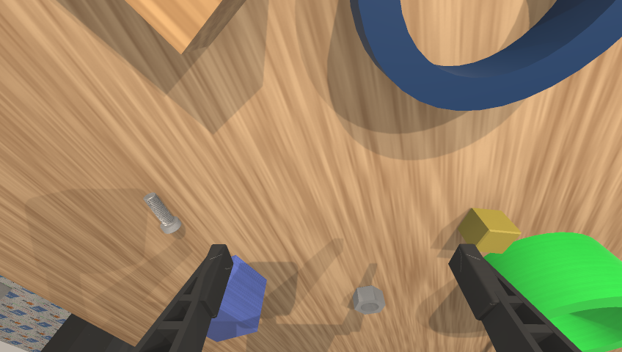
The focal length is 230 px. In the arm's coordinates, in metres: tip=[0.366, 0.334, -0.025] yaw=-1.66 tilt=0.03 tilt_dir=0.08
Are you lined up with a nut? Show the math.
Nut: at (368, 296)
Spot straight below the gripper: (333, 180)
Error right in the image ~ 0.036 m
Error up in the image ~ -0.125 m
Image right, in the arm's axes = (cos(yaw), sin(yaw)) = (cos(-1.66), sin(-1.66)) = (-0.089, -0.996)
Image up, in the arm's axes = (-sin(yaw), cos(yaw)) = (0.996, -0.089)
Move = error right * image right + error up * image up = 0.036 * (-0.089, -0.996) + (-0.125) * (0.996, -0.089) = (-0.128, -0.025) m
Goal = tip + move = (0.366, 0.334) + (-0.128, -0.025) = (0.238, 0.309) m
Distance to move = sqrt((-0.128)**2 + (-0.025)**2) = 0.130 m
Lined up (within 0.02 m)? 0.130 >= 0.02, so no
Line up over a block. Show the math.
Block: at (488, 230)
Spot straight below the gripper: (333, 180)
Error right in the image ~ 0.097 m
Error up in the image ~ -0.024 m
Image right, in the arm's axes = (cos(yaw), sin(yaw)) = (cos(-1.66), sin(-1.66)) = (-0.089, -0.996)
Image up, in the arm's axes = (-sin(yaw), cos(yaw)) = (0.996, -0.089)
Move = error right * image right + error up * image up = 0.097 * (-0.089, -0.996) + (-0.024) * (0.996, -0.089) = (-0.033, -0.094) m
Goal = tip + move = (0.366, 0.334) + (-0.033, -0.094) = (0.333, 0.240) m
Distance to move = sqrt((-0.033)**2 + (-0.094)**2) = 0.100 m
Already lined up (within 0.02 m)? 0.100 >= 0.02, so no
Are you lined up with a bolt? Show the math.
Bolt: at (162, 213)
Spot straight below the gripper: (333, 180)
Error right in the image ~ -0.117 m
Error up in the image ~ -0.020 m
Image right, in the arm's axes = (cos(yaw), sin(yaw)) = (cos(-1.66), sin(-1.66)) = (-0.089, -0.996)
Image up, in the arm's axes = (-sin(yaw), cos(yaw)) = (0.996, -0.089)
Move = error right * image right + error up * image up = -0.117 * (-0.089, -0.996) + (-0.020) * (0.996, -0.089) = (-0.010, 0.118) m
Goal = tip + move = (0.366, 0.334) + (-0.010, 0.118) = (0.356, 0.452) m
Distance to move = sqrt((-0.010)**2 + 0.118**2) = 0.118 m
Lined up (within 0.02 m)? 0.118 >= 0.02, so no
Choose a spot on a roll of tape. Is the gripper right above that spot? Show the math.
Roll of tape: at (568, 285)
Spot straight below the gripper: (333, 180)
Error right in the image ~ 0.150 m
Error up in the image ~ -0.056 m
Image right, in the arm's axes = (cos(yaw), sin(yaw)) = (cos(-1.66), sin(-1.66)) = (-0.089, -0.996)
Image up, in the arm's axes = (-sin(yaw), cos(yaw)) = (0.996, -0.089)
Move = error right * image right + error up * image up = 0.150 * (-0.089, -0.996) + (-0.056) * (0.996, -0.089) = (-0.069, -0.144) m
Goal = tip + move = (0.366, 0.334) + (-0.069, -0.144) = (0.297, 0.190) m
Distance to move = sqrt((-0.069)**2 + (-0.144)**2) = 0.160 m
Lined up (within 0.02 m)? 0.160 >= 0.02, so no
